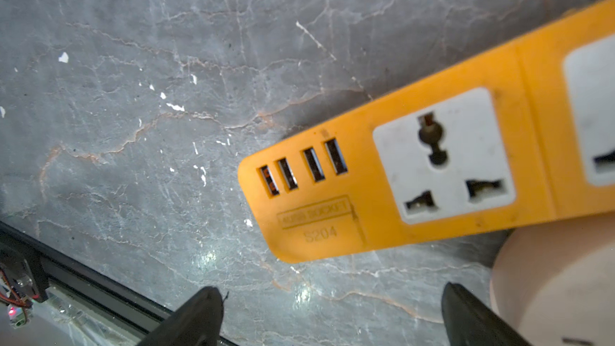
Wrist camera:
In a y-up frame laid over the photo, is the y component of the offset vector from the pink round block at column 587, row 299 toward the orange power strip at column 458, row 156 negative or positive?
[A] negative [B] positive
B

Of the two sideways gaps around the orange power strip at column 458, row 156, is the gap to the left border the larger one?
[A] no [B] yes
B

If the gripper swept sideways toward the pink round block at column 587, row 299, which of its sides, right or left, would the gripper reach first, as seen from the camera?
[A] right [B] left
B

